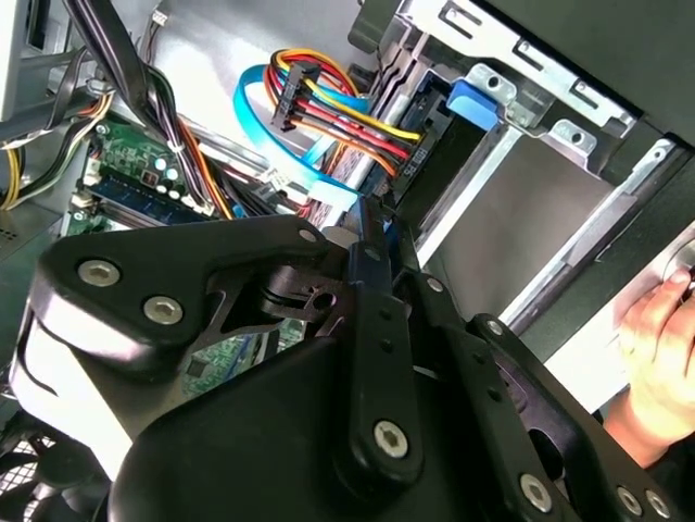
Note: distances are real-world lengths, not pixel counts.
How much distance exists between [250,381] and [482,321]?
0.072 m

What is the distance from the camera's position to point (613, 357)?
406 millimetres

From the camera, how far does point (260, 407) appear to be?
6.8cm

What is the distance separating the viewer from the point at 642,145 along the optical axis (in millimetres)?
136

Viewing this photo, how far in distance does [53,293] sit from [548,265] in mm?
155

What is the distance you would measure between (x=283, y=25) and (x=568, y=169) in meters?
0.189

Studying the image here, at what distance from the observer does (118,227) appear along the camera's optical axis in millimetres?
322

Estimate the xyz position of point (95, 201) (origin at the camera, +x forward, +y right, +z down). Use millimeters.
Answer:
(298, -175, -40)

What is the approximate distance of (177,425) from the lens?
0.060 meters

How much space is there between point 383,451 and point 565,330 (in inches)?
5.26

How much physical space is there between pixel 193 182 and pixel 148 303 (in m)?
0.197

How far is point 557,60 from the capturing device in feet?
0.405

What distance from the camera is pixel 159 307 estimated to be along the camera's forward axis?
70 mm

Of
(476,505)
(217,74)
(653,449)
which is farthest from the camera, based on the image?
(653,449)

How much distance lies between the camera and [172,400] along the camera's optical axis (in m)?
0.070

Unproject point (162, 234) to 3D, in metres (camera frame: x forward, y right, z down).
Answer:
(0.086, -0.037, -0.005)

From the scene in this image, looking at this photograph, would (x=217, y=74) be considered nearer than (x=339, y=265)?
No

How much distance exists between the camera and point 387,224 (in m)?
0.141

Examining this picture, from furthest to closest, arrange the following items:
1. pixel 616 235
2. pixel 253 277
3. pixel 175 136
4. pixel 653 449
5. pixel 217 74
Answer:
1. pixel 653 449
2. pixel 217 74
3. pixel 175 136
4. pixel 616 235
5. pixel 253 277

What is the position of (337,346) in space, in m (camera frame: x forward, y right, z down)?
(0.088, -0.002, 0.018)

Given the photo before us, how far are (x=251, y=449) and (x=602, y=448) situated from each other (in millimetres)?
73

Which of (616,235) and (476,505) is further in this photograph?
(616,235)

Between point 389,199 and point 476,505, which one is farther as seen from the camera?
point 389,199
